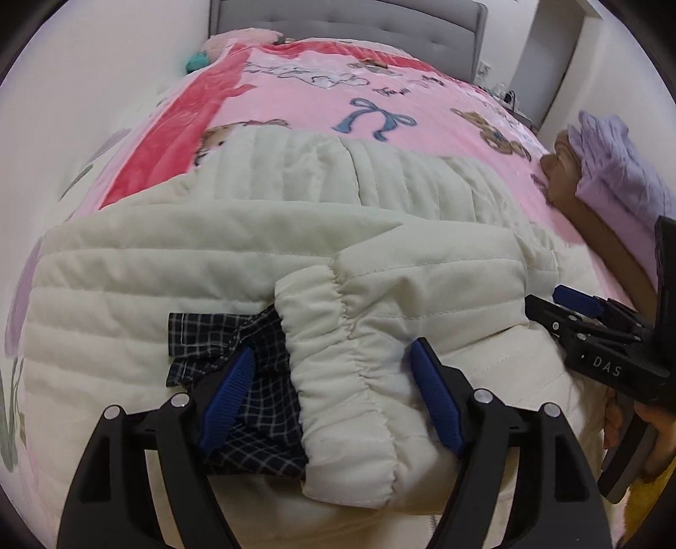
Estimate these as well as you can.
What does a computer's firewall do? It monitors network traffic and blocks connections that its rules do not allow.
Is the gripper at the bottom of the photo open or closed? The gripper is open, with its two jaws apart.
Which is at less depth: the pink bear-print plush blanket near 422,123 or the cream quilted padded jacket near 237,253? The cream quilted padded jacket.
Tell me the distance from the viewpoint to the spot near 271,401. ~9.7 cm.
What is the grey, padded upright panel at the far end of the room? It is the headboard of a bed.
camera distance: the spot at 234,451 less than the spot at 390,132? Yep.
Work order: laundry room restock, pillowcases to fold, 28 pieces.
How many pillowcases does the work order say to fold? 28 pieces
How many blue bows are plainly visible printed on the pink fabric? One blue bow
